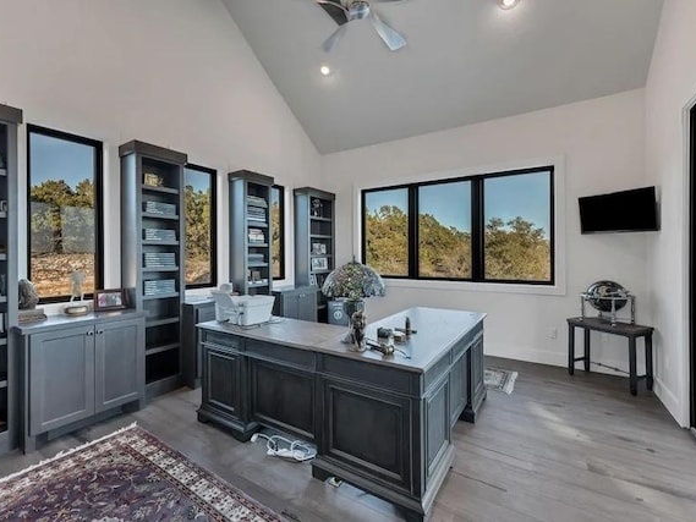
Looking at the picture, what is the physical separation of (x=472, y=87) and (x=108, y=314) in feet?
15.3

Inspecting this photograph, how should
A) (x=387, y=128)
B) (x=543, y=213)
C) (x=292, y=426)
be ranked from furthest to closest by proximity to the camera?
(x=387, y=128)
(x=543, y=213)
(x=292, y=426)

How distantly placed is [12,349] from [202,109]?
3.14 metres

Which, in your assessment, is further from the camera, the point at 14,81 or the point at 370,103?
the point at 370,103

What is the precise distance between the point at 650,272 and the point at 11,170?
5.78 metres

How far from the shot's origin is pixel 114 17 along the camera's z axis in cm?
345

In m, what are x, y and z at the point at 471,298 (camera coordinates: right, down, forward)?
(1.72, 0.53, 5.04)

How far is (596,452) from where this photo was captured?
2.51 m

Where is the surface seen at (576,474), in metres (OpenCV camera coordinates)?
(1.42, 1.33, 2.27)

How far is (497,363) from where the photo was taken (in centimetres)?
451

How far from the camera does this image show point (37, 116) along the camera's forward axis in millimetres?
2953

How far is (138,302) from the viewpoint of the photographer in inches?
131

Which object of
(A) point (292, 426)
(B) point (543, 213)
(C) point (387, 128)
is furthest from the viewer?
(C) point (387, 128)

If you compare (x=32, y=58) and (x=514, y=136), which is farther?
(x=514, y=136)

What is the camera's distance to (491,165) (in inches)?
190

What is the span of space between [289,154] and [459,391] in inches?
174

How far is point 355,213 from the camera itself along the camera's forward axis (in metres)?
6.08

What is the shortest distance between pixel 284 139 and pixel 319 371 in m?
4.39

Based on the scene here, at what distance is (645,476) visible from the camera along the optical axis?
2254mm

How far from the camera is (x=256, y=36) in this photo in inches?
188

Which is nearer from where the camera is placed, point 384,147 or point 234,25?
point 234,25

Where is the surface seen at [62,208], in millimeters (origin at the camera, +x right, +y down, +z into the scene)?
(-2619, -483, 3232)

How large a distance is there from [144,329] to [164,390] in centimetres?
71
